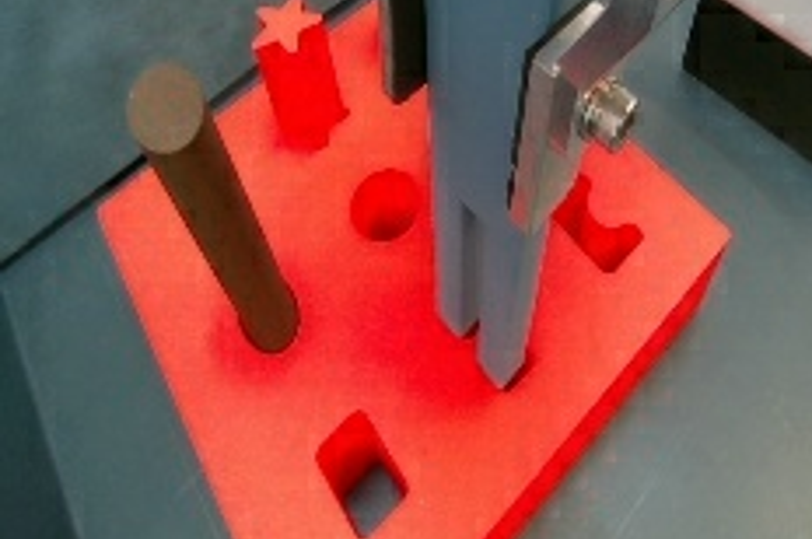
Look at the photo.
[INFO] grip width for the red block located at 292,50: 3 centimeters.
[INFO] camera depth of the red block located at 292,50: 26 centimeters.
